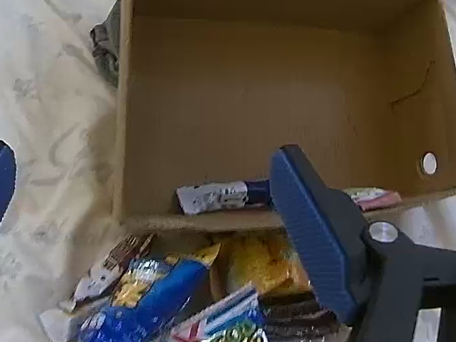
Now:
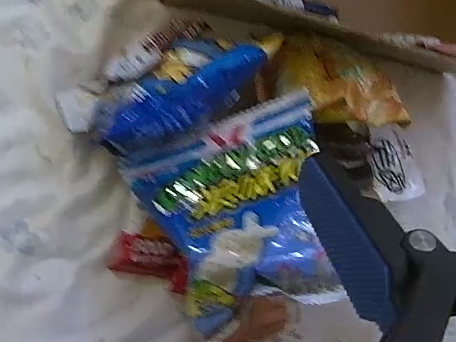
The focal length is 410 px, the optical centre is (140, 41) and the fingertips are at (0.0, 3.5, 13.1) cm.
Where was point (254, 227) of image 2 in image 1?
out of view
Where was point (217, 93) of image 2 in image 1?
[168, 308]
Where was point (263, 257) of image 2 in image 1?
out of view
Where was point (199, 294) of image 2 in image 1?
out of view
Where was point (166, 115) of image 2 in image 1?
[125, 335]
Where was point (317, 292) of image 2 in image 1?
out of view
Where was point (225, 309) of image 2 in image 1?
out of view
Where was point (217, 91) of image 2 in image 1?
[166, 307]
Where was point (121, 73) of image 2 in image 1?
[88, 293]
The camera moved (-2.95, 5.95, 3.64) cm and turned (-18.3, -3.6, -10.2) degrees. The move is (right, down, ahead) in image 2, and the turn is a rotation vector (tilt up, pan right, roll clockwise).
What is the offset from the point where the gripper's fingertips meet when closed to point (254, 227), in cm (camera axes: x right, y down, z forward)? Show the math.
Match in image 1: out of view, so can't triangulate
Depth by eye ≈ 16.0 cm
Right of the camera ≈ 4.9 cm
Down from the camera ≈ 8.1 cm
Offset = (right, down, depth) - fingertips = (4.9, 8.1, 16.0) - (0.0, 3.5, 13.1) = (4.9, 4.6, 2.9) cm
Between the fingers? no
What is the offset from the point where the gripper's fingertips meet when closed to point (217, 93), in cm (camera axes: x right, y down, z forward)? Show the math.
Match in image 1: (168, 308)
Lens distortion: too large to triangulate
Depth by eye ≈ 20.2 cm
Right of the camera = (x - centre x) * depth / focal length = (217 - 140) * 20.2 / 410 = 3.8 cm
Down from the camera = (y - centre y) * depth / focal length = (93 - 41) * 20.2 / 410 = 2.6 cm
Offset = (right, down, depth) - fingertips = (3.8, 2.6, 20.2) - (0.0, 3.5, 13.1) = (3.8, -0.9, 7.1) cm
Between the fingers? no
